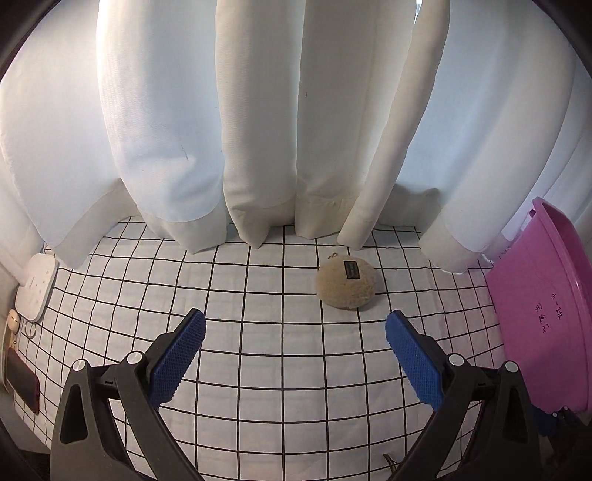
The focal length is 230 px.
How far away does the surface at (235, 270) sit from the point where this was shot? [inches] 11.7
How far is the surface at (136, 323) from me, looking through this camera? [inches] 9.1
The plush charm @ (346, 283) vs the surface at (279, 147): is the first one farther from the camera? yes
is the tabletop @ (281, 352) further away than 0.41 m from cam no
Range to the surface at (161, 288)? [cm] 26.6
